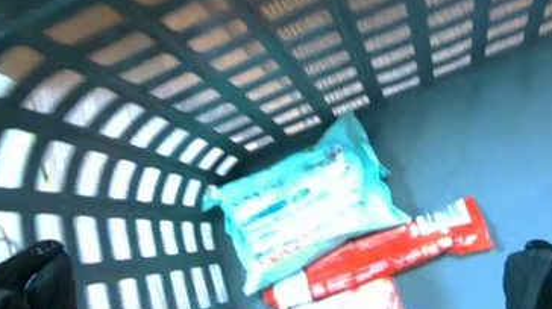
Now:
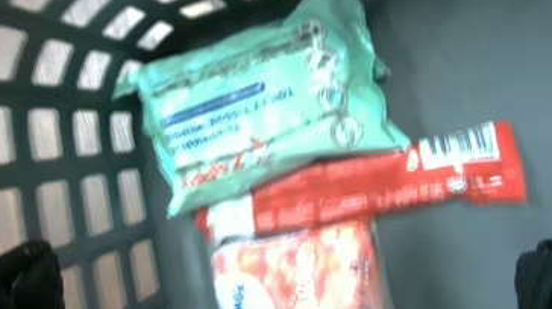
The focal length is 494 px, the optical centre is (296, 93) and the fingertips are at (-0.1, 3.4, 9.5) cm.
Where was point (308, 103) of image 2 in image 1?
[341, 199]
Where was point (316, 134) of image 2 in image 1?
[348, 219]
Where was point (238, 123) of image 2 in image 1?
[294, 218]
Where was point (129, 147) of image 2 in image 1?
[212, 247]
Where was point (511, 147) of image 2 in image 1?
[477, 213]
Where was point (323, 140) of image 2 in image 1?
[353, 223]
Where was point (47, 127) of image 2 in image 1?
[169, 233]
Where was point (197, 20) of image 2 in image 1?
[255, 152]
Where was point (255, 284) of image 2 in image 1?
out of view
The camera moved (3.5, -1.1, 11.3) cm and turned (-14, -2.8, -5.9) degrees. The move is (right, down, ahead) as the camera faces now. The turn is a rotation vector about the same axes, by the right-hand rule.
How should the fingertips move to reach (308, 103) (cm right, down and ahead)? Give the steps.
In image 1: (341, 199)
Lens distortion: small
With the camera's turn undone = (341, 199) rotated by (14, 2.8, 5.9) degrees = (359, 82)
Shift in x = 359 - 308 = 51 px
Pixels from centre = 359 - 296 = 63 px
Depth = (focal length * move right - pixels from centre * move ahead) / shift = (494 * 3.5 - 63 * 11.3) / 51 = (1729 - 711.9) / 51 = 1017.1 / 51 = 19.9 cm
Right of the camera = (x - centre x) * depth / focal length = (308 - 296) * 19.9 / 494 = 0.5 cm
Down from the camera = (y - centre y) * depth / focal length = (103 - 93) * 19.9 / 494 = 0.4 cm
Offset = (right, down, depth) - fingertips = (0.5, 0.4, 19.9) - (-0.1, 3.4, 9.5) = (0.6, -3.0, 10.4) cm
Is that point where the fingertips would close? no
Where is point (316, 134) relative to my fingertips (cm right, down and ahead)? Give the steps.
In image 1: (348, 219)
Lens distortion: small
With the camera's turn undone = (348, 219) rotated by (14, 2.8, 5.9) degrees = (364, 102)
Shift in x = 364 - 316 = 48 px
Pixels from centre = 364 - 296 = 68 px
Depth = (focal length * move right - pixels from centre * move ahead) / shift = (494 * 3.5 - 68 * 11.3) / 48 = (1729 - 768.4) / 48 = 960.6 / 48 = 20.0 cm
Right of the camera = (x - centre x) * depth / focal length = (316 - 296) * 20.0 / 494 = 0.8 cm
Down from the camera = (y - centre y) * depth / focal length = (134 - 93) * 20.0 / 494 = 1.7 cm
Offset = (right, down, depth) - fingertips = (0.8, 1.7, 20.0) - (-0.1, 3.4, 9.5) = (0.9, -1.7, 10.5) cm
Is that point where the fingertips would close? no
